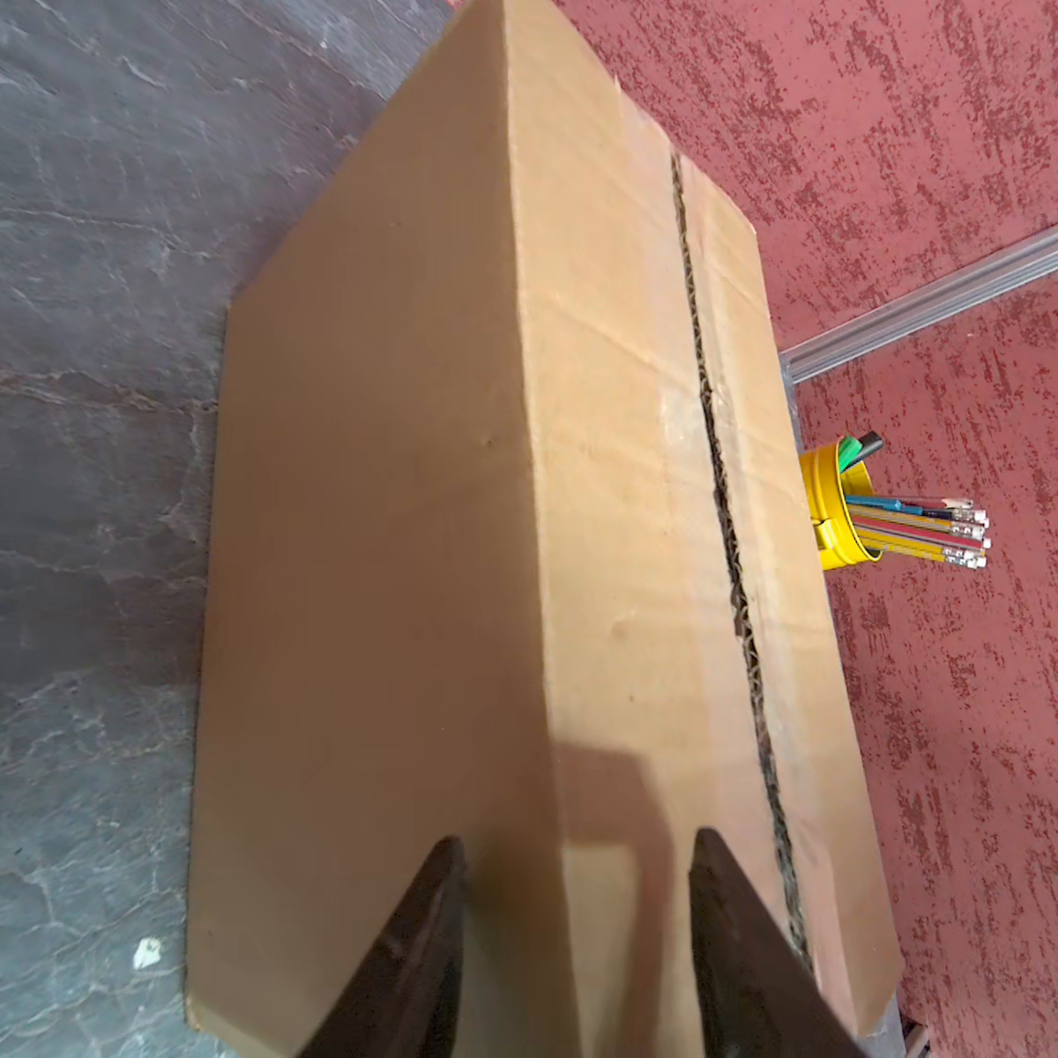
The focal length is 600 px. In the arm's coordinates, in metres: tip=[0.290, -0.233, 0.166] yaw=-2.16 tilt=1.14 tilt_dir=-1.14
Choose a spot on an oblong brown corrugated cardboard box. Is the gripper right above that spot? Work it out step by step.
Oblong brown corrugated cardboard box: at (475, 666)
Spot straight below the gripper: (573, 869)
Gap right in the image ~ -0.013 m
Gap up in the image ~ 0.030 m
Image right, in the arm's axes = (cos(yaw), sin(yaw)) = (cos(-2.16), sin(-2.16)) = (-0.556, -0.831)
Image up, in the arm's axes = (-sin(yaw), cos(yaw)) = (0.831, -0.556)
Move = gap right * image right + gap up * image up = -0.013 * (-0.556, -0.831) + 0.030 * (0.831, -0.556) = (0.032, -0.006) m
Target = tip + move = (0.290, -0.233) + (0.032, -0.006) = (0.322, -0.239) m
Length of the move = sqrt(0.032**2 + (-0.006)**2) = 0.033 m
Lined up (within 0.02 m)? 0.033 >= 0.02, so no
